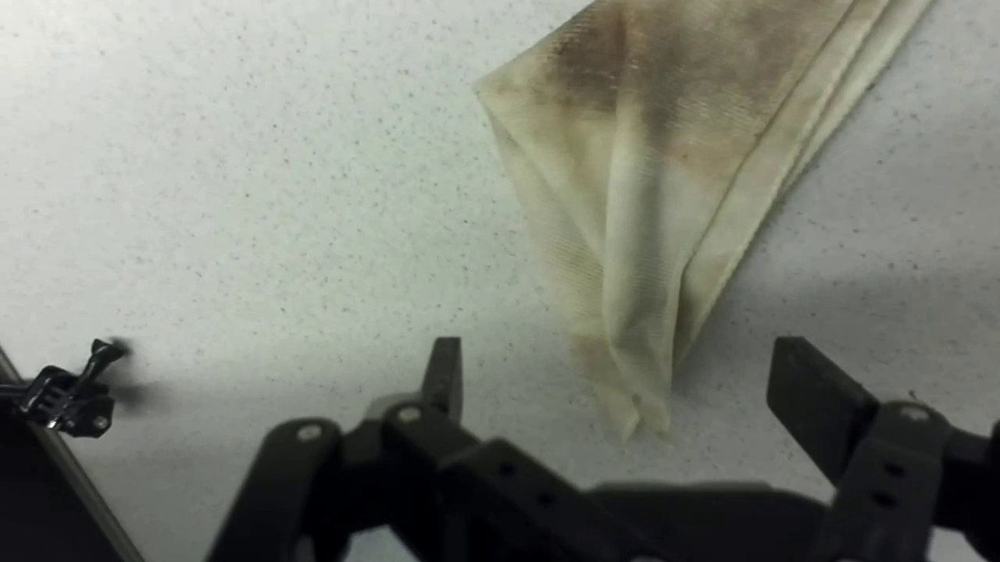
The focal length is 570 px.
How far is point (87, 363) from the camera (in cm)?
37.3
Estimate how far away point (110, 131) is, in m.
0.317
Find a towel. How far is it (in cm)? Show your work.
Pixel: (664, 117)
Edges: (513, 59), (768, 215)
Apparent span = √((768 − 513)² + (215 − 59)²) = 299 px
True span ≈ 13.3 cm
Distance from the camera = focal length × true span / apparent span = 570 × 13.3 / 299 = 25.4 cm
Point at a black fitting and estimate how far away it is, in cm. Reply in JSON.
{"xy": [66, 397], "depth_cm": 36.8}
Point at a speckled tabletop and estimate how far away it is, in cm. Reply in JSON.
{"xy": [296, 218], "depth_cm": 31.7}
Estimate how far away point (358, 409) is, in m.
0.367
